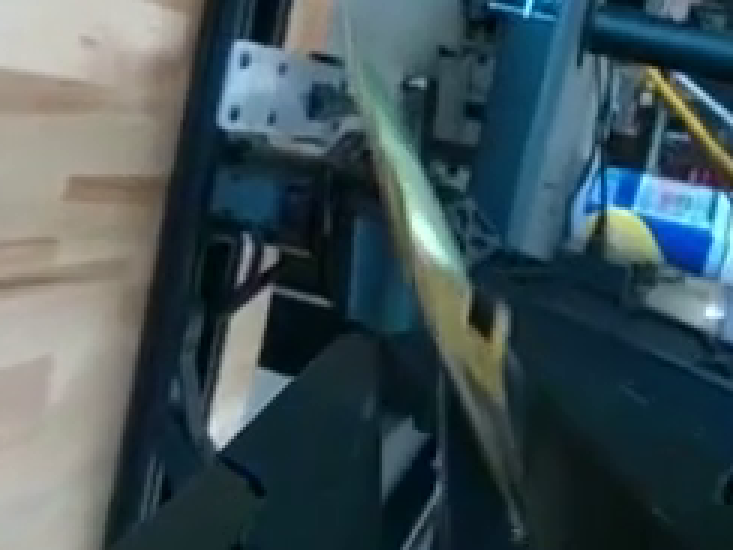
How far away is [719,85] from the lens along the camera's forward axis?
870 mm

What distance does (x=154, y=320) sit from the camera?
21.80 inches

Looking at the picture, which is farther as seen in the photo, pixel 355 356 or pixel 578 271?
pixel 578 271

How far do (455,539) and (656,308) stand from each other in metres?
0.320

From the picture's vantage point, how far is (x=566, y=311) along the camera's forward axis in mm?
443

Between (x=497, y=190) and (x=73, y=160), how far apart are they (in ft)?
1.585

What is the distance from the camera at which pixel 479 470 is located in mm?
152

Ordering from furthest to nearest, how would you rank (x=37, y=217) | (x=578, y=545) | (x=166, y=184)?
(x=166, y=184) → (x=37, y=217) → (x=578, y=545)

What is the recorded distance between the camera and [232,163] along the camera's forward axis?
21.15 inches

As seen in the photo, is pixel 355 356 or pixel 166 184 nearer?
pixel 355 356

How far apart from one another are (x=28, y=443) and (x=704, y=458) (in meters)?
0.445

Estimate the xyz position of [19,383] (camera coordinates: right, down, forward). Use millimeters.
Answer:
(-160, 49, 454)

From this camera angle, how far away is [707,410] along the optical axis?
16.28 inches

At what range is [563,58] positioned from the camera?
849 millimetres

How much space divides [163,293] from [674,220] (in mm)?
752

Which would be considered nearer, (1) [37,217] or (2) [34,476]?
(1) [37,217]

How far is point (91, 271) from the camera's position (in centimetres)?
48.7

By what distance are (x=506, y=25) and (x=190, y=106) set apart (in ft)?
1.483

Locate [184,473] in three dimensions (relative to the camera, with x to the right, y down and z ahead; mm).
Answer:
(-104, 113, 566)

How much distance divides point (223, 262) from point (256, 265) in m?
0.025

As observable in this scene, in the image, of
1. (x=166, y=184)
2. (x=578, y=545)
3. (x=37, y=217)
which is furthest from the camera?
(x=166, y=184)

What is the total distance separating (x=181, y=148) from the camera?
53.7 cm

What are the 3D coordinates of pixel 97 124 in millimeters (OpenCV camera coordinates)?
(-127, -72, 458)
